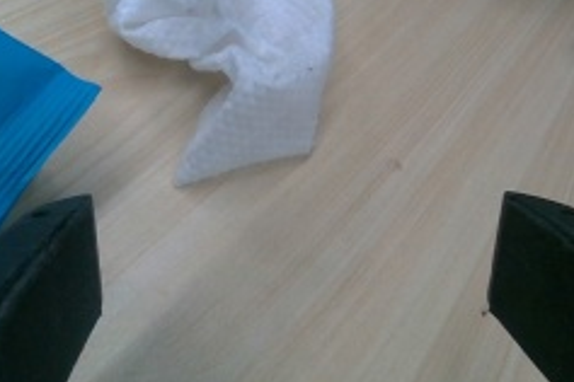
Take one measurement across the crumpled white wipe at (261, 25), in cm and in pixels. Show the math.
True size ≈ 6.5 cm
Opposite edges: (153, 54), (333, 7)
Apparent size = √((333 - 153)² + (54 - 7)²) = 186 px
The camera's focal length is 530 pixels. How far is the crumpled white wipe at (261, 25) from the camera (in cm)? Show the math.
Depth = focal length × true size / apparent size = 530 × 6.5 / 186 = 18.5 cm
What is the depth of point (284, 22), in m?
0.18
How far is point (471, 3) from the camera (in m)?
0.28
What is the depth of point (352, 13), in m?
0.25
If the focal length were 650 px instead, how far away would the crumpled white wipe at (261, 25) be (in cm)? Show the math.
Depth = focal length × true size / apparent size = 650 × 6.5 / 186 = 22.7 cm
